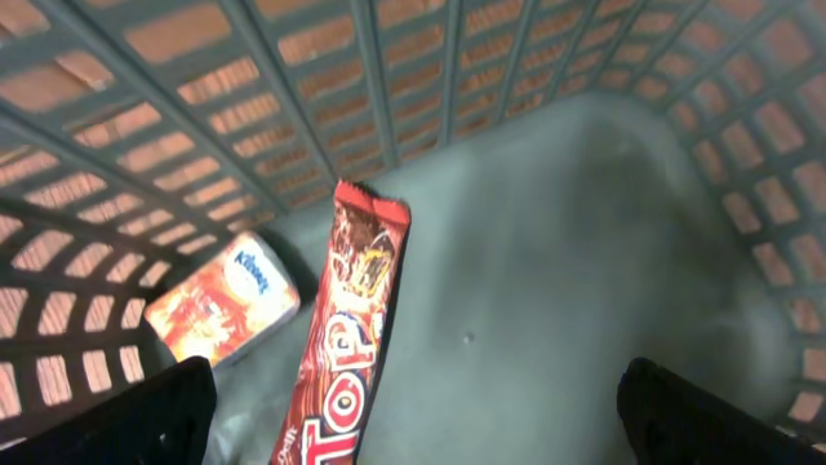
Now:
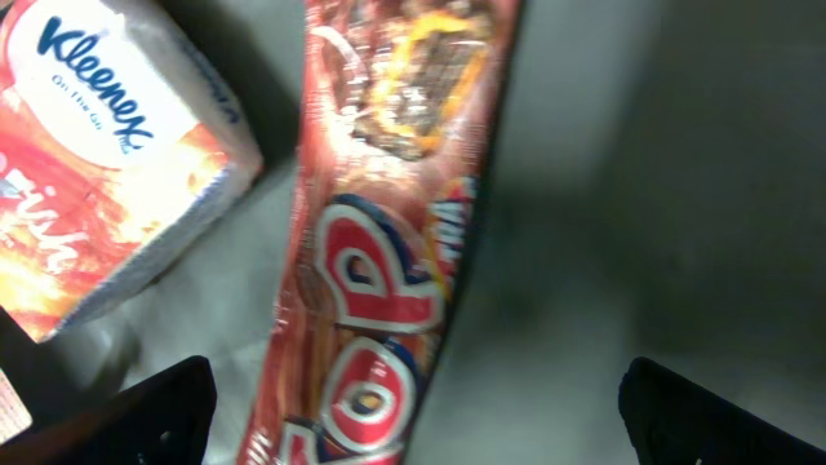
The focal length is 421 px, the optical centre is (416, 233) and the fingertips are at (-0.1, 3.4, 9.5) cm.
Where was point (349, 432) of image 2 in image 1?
[336, 420]
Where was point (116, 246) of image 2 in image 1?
[245, 333]
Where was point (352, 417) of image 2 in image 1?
[338, 412]
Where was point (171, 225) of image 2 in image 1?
[269, 325]
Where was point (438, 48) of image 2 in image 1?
[374, 261]
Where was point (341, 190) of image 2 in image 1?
[337, 310]
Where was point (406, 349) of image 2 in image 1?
[363, 376]
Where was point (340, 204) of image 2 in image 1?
[336, 316]
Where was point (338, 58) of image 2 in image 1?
[340, 264]
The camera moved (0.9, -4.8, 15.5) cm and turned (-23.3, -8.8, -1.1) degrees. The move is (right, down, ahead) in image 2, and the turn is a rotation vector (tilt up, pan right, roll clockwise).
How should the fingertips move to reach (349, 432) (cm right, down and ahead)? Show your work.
Match in image 1: (336, 420)
Lens distortion: small
Corrected for the turn = (336, 420) rotated by (23.3, 8.8, 1.1) degrees = (405, 235)
Shift in y = 235 - 432 = -197 px
Pixels from centre = 235 - 233 = 2 px
Depth = (focal length · move down - pixels from centre · move ahead) / shift = (421 · (-4.8) - 2 · 15.5) / (-197) = (-2020.8 - 31) / (-197) = -2051.8 / (-197) = 10.4 cm
Right of the camera = (x - centre x) · depth / focal length = (349 - 416) · 10.4 / 421 = -1.7 cm
Down from the camera = (y - centre y) · depth / focal length = (432 - 233) · 10.4 / 421 = 4.9 cm
From the fingertips = (right, down, depth) - fingertips = (-1.7, 4.9, 10.4) - (-0.1, 3.4, 9.5) = (-1.6, 1.5, 0.9) cm
Would the fingertips close on that exact spot? no
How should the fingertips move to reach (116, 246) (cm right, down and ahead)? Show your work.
Match in image 1: (245, 333)
Lens distortion: small
Corrected for the turn = (245, 333) rotated by (23.3, 8.8, 1.1) degrees = (318, 156)
Shift in x = 318 - 116 = 202 px
Pixels from centre = 318 - 416 = -98 px
Depth = (focal length · move right - pixels from centre · move ahead) / shift = (421 · 0.9 - (-98) · 15.5) / 202 = (378.9 - (-1519)) / 202 = 1897.9 / 202 = 9.4 cm
Right of the camera = (x - centre x) · depth / focal length = (116 - 416) · 9.4 / 421 = -6.7 cm
Down from the camera = (y - centre y) · depth / focal length = (246 - 233) · 9.4 / 421 = 0.3 cm
From the fingertips = (right, down, depth) - fingertips = (-6.7, 0.3, 9.4) - (-0.1, 3.4, 9.5) = (-6.6, -3.1, -0.1) cm
Would the fingertips close on that exact spot? no
